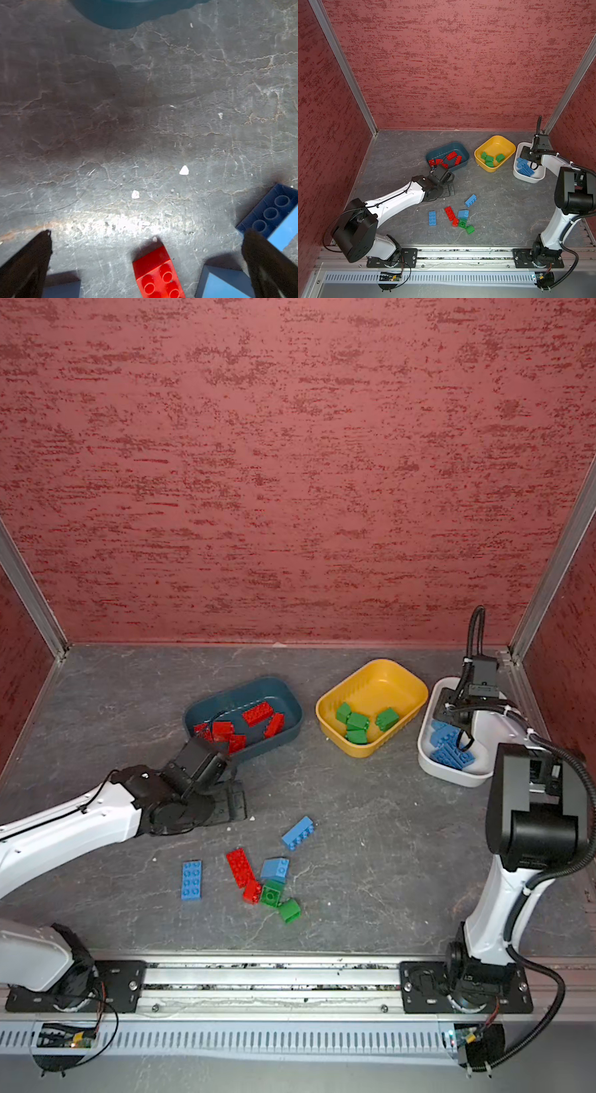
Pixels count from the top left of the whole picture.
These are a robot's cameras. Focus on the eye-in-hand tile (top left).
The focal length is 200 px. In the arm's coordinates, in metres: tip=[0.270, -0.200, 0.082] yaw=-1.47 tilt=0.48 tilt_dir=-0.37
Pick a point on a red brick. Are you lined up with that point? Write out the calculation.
Red brick: at (156, 278)
Spot straight below the gripper: (125, 189)
Gap right in the picture ~ 0.024 m
Gap up in the picture ~ -0.066 m
Picture right, in the arm's axes = (cos(yaw), sin(yaw)) = (cos(-1.47), sin(-1.47)) = (0.101, -0.995)
Picture up, in the arm's axes = (-sin(yaw), cos(yaw)) = (0.995, 0.101)
Move = gap right * picture right + gap up * picture up = 0.024 * (0.101, -0.995) + (-0.066) * (0.995, 0.101) = (-0.063, -0.031) m
Target = tip + move = (0.270, -0.200) + (-0.063, -0.031) = (0.207, -0.231) m
Distance to move = sqrt((-0.063)**2 + (-0.031)**2) = 0.070 m
Lined up (within 0.02 m)? 0.070 >= 0.02, so no
